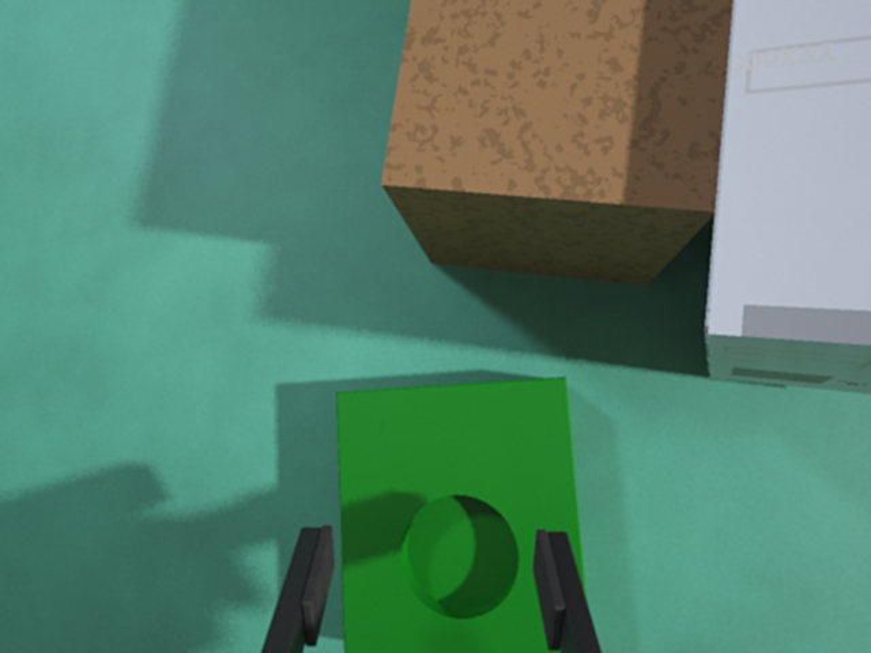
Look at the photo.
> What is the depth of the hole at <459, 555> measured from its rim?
About 0.3 inches.
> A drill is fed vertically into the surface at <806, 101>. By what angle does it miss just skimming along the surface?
About 73 degrees.
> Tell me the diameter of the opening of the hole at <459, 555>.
About 1.2 inches.
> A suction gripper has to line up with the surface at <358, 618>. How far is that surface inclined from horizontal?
About 0 degrees.
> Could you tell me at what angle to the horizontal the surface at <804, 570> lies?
About 0 degrees.
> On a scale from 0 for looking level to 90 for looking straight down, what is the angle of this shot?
About 78 degrees.
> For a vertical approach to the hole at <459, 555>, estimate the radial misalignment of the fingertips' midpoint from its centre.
About 0.3 inches.
